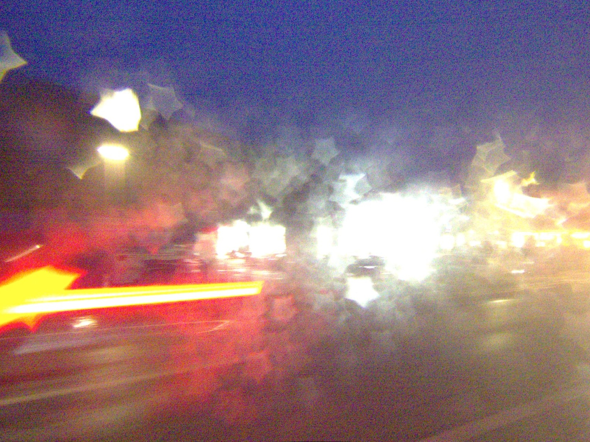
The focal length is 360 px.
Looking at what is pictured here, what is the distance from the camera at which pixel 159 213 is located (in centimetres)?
294

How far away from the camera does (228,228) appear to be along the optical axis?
292 centimetres

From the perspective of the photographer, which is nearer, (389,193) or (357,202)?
(389,193)

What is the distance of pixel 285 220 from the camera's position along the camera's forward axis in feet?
182

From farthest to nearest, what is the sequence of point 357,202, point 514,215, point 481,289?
1. point 514,215
2. point 357,202
3. point 481,289

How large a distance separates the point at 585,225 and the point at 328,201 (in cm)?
5285

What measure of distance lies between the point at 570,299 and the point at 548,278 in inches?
87.9

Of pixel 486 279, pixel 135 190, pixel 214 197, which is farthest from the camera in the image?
pixel 214 197

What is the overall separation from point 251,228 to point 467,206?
3859 centimetres

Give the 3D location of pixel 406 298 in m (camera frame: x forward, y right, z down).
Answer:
(7.00, 2.20, 1.46)

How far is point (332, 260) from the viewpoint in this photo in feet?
107

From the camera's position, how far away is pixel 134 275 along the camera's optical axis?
258cm

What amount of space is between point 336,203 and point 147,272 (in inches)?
1188

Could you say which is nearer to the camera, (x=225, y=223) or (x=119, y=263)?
(x=119, y=263)

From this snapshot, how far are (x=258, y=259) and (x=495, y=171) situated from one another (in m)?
46.6

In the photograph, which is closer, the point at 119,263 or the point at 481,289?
the point at 119,263

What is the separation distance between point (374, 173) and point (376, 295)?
9.69ft

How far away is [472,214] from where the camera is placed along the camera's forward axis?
4668 centimetres

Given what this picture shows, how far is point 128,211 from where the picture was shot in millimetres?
2873

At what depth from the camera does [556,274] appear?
9.47 m

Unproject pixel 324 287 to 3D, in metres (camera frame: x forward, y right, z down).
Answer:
(7.43, 0.61, 1.32)

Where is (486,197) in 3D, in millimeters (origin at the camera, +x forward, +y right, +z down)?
(44555, 24323, -2826)

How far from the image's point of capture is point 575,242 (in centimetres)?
1393
